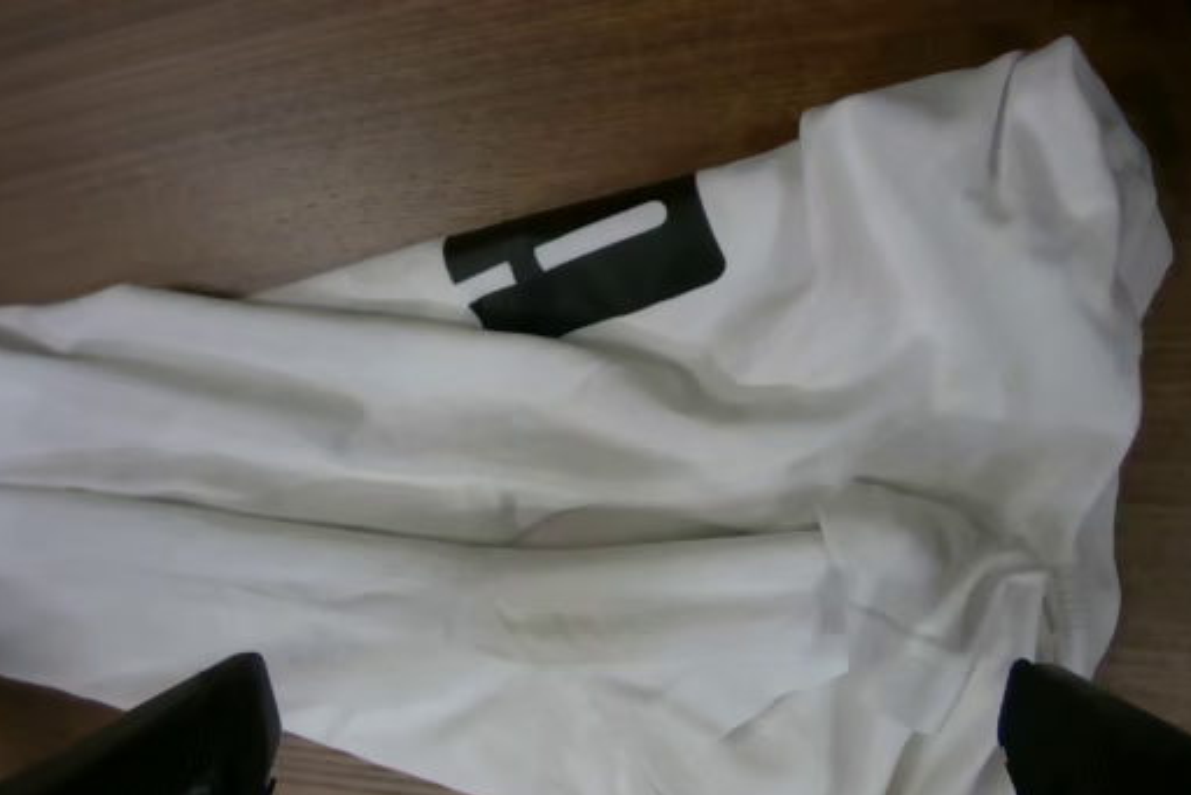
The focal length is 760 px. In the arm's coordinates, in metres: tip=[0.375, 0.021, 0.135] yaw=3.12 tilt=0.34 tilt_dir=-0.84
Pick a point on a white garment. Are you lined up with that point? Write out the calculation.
White garment: pixel (819, 444)
Going straight down, the gripper lands at: (760, 464)
Offset right in the picture ≈ 0.016 m
Offset up in the picture ≈ 0.007 m
Picture right, in the arm's axes = (cos(yaw), sin(yaw)) = (cos(3.12), sin(3.12)) = (-1.000, 0.022)
Picture up, in the arm's axes = (-sin(yaw), cos(yaw)) = (-0.022, -1.000)
Move = offset right · picture right + offset up · picture up = 0.016 · (-1.000, 0.022) + 0.007 · (-0.022, -1.000) = (-0.016, -0.007) m
Target = tip + move = (0.375, 0.021) + (-0.016, -0.007) = (0.359, 0.014) m
Length of the move = √((-0.016)² + (-0.007)²) = 0.017 m
Lined up (within 0.02 m)? 0.017 < 0.02, so yes
